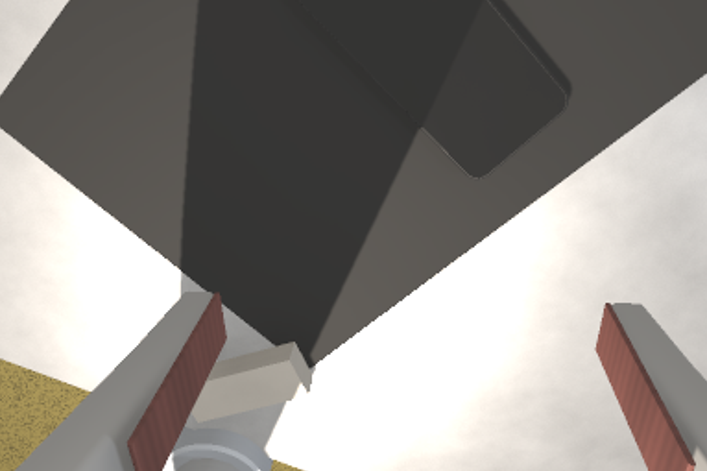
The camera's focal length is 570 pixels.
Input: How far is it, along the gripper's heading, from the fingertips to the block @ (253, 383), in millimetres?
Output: 242 mm
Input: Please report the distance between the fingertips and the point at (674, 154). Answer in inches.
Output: 12.3 in
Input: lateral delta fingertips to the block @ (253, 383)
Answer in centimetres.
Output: 11.7 cm to the left
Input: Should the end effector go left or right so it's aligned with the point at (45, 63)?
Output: left
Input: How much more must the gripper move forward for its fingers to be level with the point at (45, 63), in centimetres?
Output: 25.8 cm
